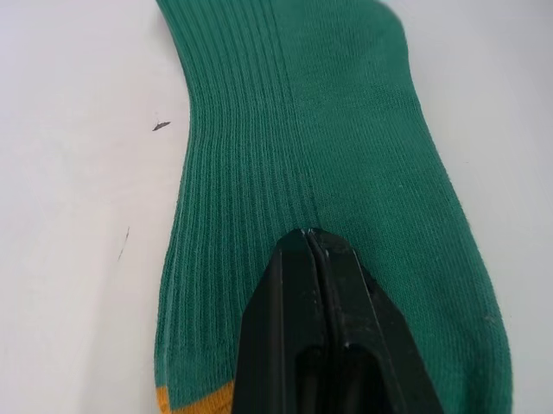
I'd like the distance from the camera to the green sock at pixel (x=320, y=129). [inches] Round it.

4 in

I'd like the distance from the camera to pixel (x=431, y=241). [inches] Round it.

4 in

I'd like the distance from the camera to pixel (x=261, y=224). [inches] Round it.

4 in

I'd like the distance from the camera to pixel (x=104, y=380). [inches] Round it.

4 in

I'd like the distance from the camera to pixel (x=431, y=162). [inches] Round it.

4 in

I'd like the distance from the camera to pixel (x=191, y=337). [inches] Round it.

3 in

